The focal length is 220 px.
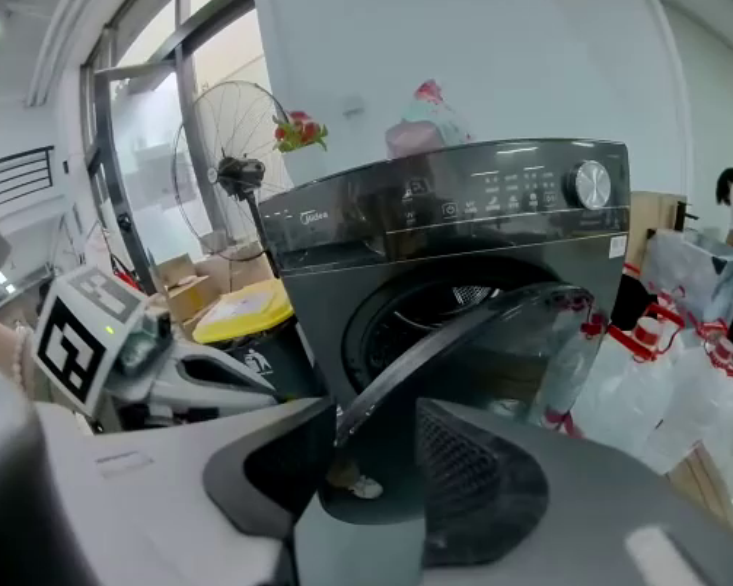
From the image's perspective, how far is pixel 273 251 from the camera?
1.191 feet

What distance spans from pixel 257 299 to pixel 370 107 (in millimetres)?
925

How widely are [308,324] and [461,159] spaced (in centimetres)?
37.1

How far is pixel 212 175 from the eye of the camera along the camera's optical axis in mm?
727

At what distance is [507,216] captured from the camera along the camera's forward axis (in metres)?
0.24

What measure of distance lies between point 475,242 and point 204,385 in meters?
0.33

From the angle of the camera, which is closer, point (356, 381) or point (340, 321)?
point (340, 321)

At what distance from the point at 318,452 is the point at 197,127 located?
2185 millimetres

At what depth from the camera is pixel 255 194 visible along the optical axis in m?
0.92

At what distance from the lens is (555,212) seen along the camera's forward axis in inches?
8.84

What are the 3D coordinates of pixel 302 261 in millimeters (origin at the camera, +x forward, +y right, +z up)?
(354, -106, 51)

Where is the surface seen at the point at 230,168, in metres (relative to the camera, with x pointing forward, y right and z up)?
(0.757, -0.559, 0.509)

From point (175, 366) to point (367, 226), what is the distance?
26.5cm

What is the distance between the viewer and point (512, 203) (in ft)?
0.77

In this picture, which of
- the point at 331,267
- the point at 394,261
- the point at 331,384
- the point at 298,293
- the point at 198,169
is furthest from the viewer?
the point at 198,169

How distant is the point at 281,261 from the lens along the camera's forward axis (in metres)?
0.37

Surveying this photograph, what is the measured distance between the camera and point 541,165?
8.13 inches

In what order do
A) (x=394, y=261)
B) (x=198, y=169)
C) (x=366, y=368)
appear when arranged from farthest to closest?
(x=198, y=169), (x=366, y=368), (x=394, y=261)

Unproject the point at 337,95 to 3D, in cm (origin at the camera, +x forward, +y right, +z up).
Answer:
(79.0, -13.8, 88.5)

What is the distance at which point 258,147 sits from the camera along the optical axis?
1.17 m

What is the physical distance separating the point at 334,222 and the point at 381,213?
0.228 ft

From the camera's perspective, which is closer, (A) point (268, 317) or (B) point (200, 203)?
(A) point (268, 317)

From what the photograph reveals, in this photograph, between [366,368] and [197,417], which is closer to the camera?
[197,417]
